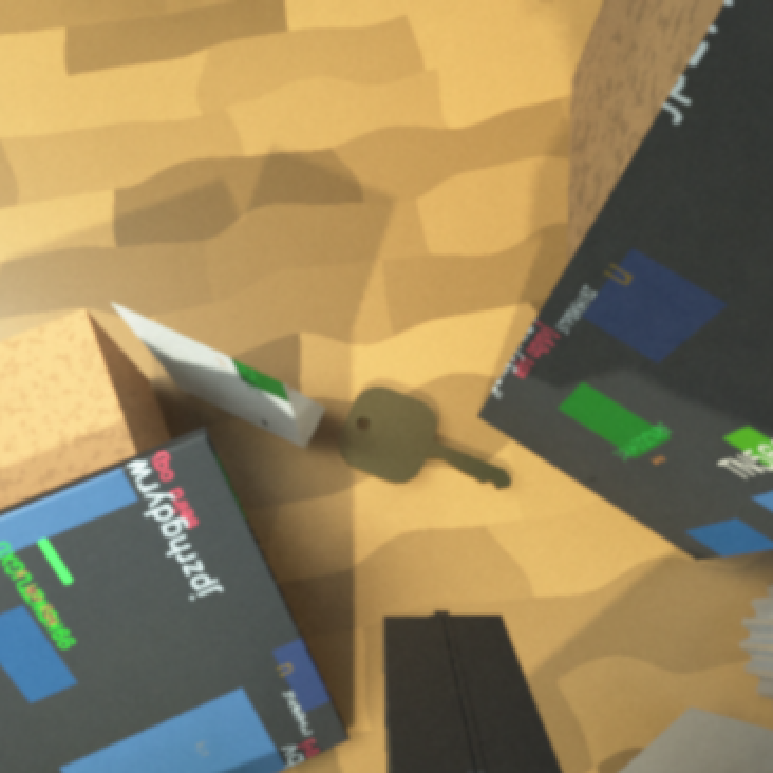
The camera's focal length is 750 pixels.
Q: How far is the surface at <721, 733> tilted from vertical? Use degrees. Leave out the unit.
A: 0
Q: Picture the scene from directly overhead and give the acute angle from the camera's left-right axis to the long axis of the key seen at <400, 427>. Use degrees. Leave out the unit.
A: 22
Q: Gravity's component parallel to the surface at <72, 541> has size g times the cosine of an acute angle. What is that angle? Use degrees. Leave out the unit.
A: 47
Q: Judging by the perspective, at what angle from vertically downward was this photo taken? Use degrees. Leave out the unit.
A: 17
